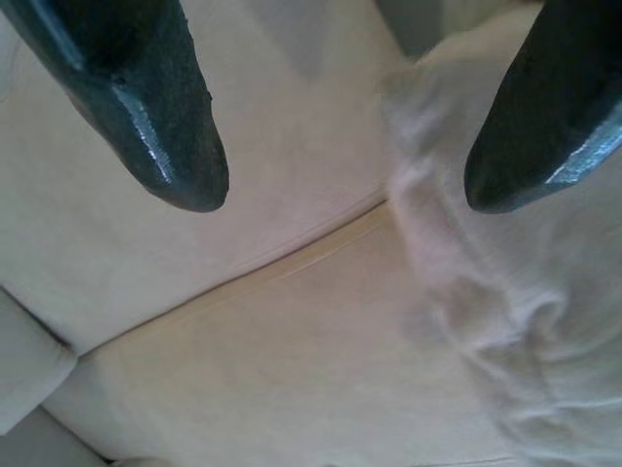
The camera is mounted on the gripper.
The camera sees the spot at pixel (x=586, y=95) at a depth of 6.1 centimeters.
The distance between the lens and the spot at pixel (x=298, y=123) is 26.3 centimeters.
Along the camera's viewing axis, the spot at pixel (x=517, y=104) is 8.5 centimeters out.
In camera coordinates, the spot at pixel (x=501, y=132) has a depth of 9.2 centimeters.
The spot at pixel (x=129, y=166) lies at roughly 7.0 centimeters from the camera.
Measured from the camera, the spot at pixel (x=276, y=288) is 35.9 centimeters away.
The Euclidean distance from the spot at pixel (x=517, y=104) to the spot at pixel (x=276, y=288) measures 29.5 centimeters.
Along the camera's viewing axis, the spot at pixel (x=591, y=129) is 6.3 centimeters out.
